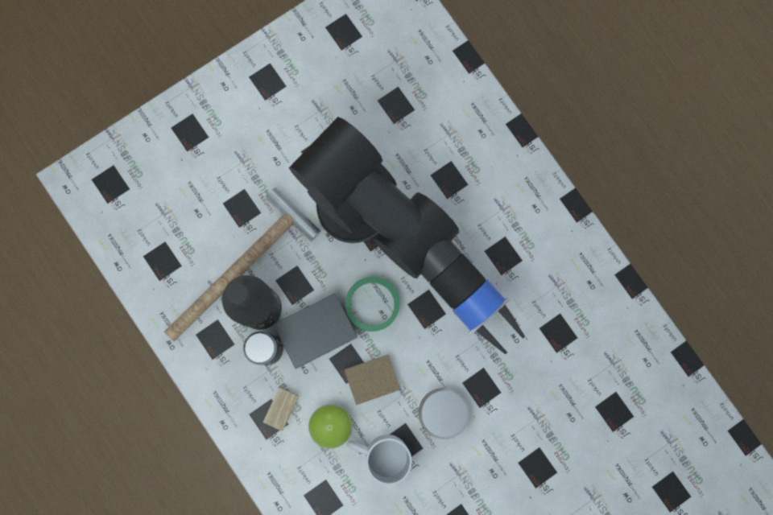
Compute the depth of the block at x=281, y=409 in camera coordinates. Measure in metres. Number only. Answer: 1.52
Depth estimate for the box at x=315, y=331, please. Measure in metres. Number only. Answer: 1.51
Give me the range from the camera to pixel x=217, y=285. Measure in metres. Number only. Answer: 1.54
